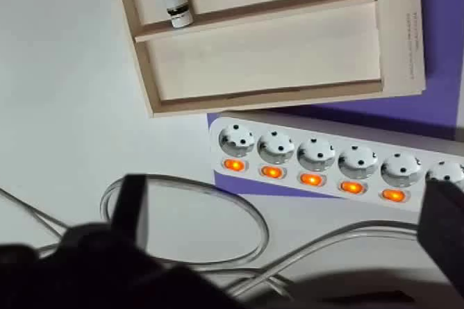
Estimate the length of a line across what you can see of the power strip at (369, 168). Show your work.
Real size: about 7.6 cm
Endpoints: (365, 200), (376, 129)
Apparent size = sqrt((376 - 365)^2 + (200 - 129)^2) = 72 px
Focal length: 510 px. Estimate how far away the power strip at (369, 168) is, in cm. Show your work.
Distance = focal length * real size / apparent size = 510 * 7.6 / 72 = 53.8 cm
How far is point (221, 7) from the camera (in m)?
0.52
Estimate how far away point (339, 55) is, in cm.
50.8
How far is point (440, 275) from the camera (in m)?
0.59
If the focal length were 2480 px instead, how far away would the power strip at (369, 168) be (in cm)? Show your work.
Distance = focal length * real size / apparent size = 2480 * 7.6 / 72 = 261.8 cm
